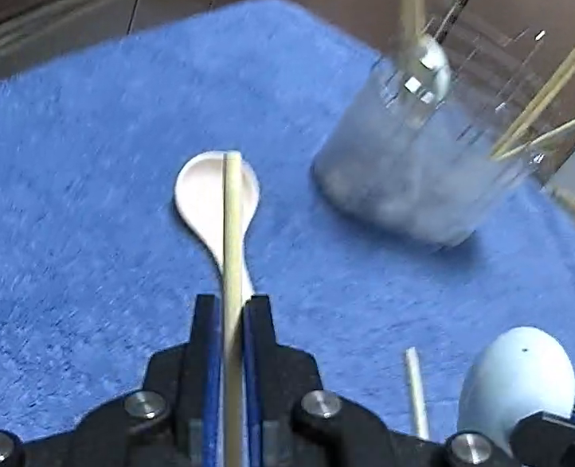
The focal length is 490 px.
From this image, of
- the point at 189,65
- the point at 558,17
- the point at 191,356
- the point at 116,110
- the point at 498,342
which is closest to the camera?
the point at 191,356

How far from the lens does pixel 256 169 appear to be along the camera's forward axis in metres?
0.343

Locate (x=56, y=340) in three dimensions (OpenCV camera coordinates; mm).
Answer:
(-108, 54, 211)

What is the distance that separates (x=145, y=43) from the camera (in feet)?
1.251

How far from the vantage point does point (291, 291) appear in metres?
0.293

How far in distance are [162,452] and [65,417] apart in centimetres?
14.7

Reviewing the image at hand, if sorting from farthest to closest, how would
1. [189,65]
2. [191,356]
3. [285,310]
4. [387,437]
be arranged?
[189,65] → [285,310] → [191,356] → [387,437]

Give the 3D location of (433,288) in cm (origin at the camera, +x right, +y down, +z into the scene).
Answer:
(10.7, 4.1, 34.7)

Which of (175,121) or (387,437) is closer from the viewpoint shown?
(387,437)

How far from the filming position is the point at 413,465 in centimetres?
7.5

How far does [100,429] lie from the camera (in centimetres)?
7.5

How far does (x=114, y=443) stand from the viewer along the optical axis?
73 millimetres

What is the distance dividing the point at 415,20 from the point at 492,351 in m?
0.180

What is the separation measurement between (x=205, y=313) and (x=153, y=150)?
220mm

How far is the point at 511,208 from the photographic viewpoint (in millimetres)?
464

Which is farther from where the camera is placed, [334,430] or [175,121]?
[175,121]

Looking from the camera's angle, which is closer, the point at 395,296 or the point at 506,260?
the point at 395,296

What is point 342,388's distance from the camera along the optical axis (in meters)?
0.265

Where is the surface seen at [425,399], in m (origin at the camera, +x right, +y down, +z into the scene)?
(0.087, 0.104, 0.284)

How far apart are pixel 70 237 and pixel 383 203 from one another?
20.6 cm

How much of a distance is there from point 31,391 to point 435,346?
24.5 cm

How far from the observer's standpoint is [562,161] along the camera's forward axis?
113.7 cm

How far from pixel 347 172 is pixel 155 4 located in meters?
0.526
